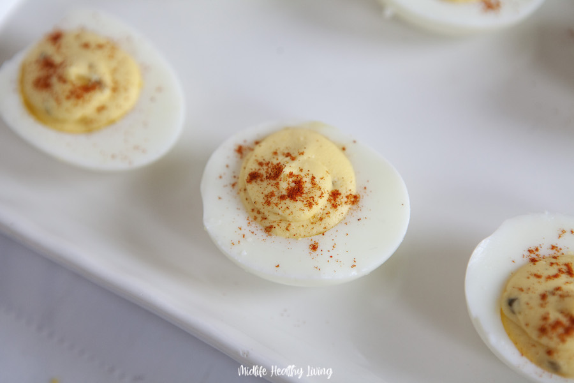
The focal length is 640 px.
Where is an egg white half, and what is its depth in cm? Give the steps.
Pixel: (335, 245)
Opposite edges: (205, 210), (407, 224)
Size in the image = √((407 - 205)² + (224 - 210)²) = 202 px
Actual size ≈ 5.3 cm
Distance = focal length × actual size / size in the image = 640 × 5.3 / 202 = 16.8 cm
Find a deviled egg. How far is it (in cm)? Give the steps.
Pixel: (302, 204)
Opposite edges: (201, 183), (407, 223)
Size in the image = √((407 - 201)² + (223 - 183)²) = 210 px
Actual size ≈ 5.5 cm
Distance = focal length × actual size / size in the image = 640 × 5.5 / 210 = 16.8 cm
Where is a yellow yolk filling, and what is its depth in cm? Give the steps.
Pixel: (296, 184)
Opposite edges: (239, 176), (354, 190)
Size in the image = √((354 - 239)² + (190 - 176)²) = 116 px
Actual size ≈ 3.0 cm
Distance = focal length × actual size / size in the image = 640 × 3.0 / 116 = 16.6 cm
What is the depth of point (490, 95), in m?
0.20
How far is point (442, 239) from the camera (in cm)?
18.2
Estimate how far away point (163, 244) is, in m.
0.18
